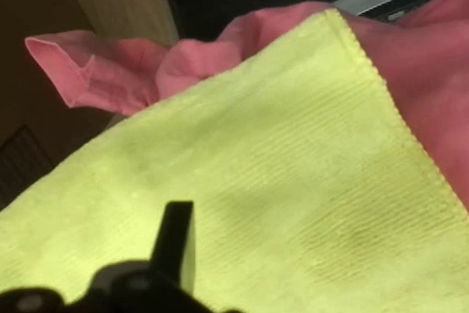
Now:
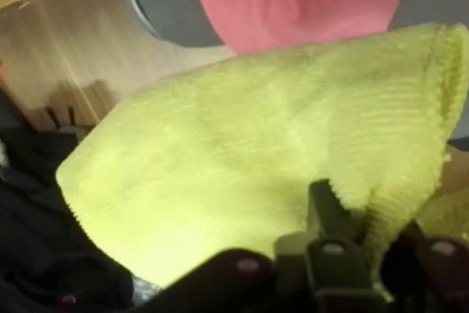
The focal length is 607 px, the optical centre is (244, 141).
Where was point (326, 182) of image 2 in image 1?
moved
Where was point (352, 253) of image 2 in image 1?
on the gripper
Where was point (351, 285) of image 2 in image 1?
on the gripper
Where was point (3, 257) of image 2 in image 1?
out of view
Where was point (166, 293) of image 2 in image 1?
on the gripper
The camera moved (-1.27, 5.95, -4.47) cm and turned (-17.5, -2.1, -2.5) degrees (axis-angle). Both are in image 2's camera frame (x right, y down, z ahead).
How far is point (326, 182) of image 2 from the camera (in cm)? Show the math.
In image 1: it moved, so can't triangulate
Estimated depth: about 16.6 cm
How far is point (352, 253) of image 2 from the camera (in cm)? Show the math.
In image 1: it moves with the camera, so can't triangulate
Estimated depth: about 12.5 cm
